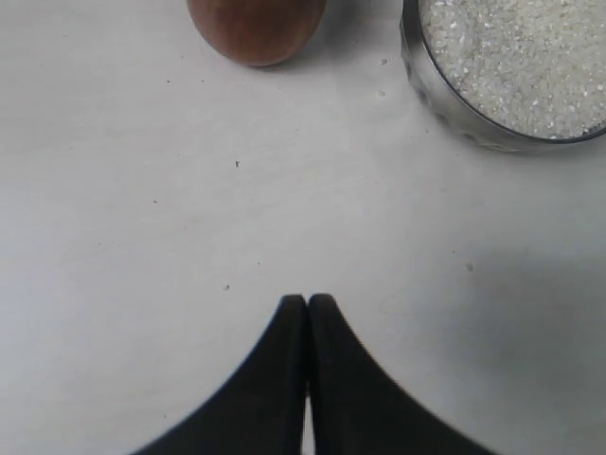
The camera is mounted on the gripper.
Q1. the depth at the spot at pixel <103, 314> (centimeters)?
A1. About 24.2 centimeters.

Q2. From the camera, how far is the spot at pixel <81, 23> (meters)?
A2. About 0.270 meters.

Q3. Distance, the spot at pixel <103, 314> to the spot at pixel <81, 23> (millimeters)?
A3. About 164 millimeters.

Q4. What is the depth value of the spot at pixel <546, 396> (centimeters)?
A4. About 27.8 centimeters.

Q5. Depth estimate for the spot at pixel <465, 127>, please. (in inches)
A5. About 9.7 inches.

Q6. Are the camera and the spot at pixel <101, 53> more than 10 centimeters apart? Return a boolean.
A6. True

